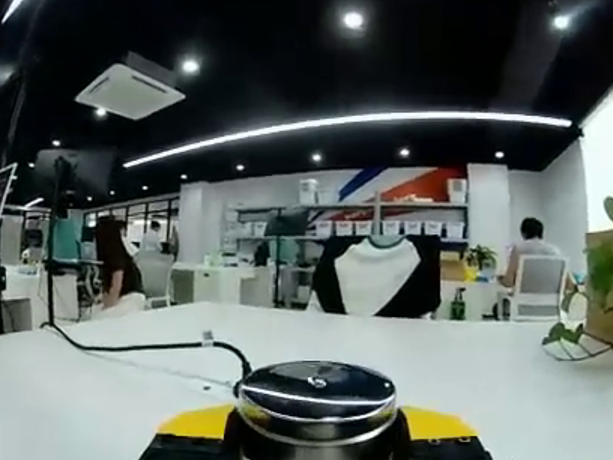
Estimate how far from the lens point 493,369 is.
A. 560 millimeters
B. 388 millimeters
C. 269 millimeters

B.

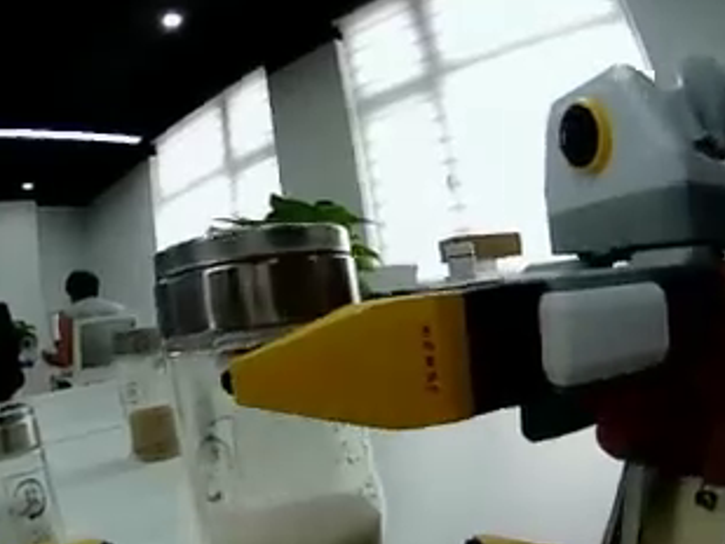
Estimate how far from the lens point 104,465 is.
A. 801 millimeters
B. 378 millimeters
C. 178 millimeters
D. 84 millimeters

B.

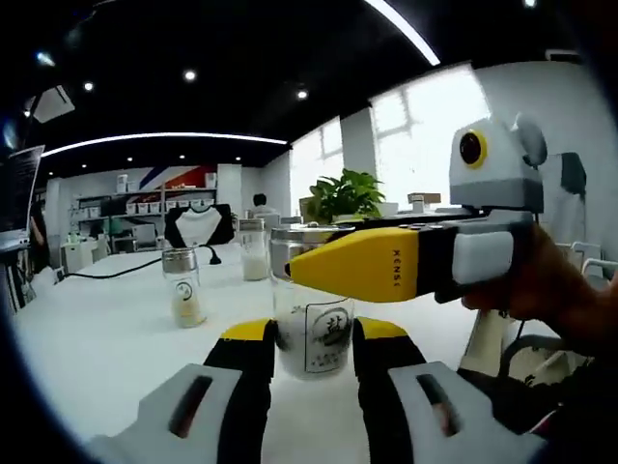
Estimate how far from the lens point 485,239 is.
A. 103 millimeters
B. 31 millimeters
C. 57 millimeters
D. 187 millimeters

C.

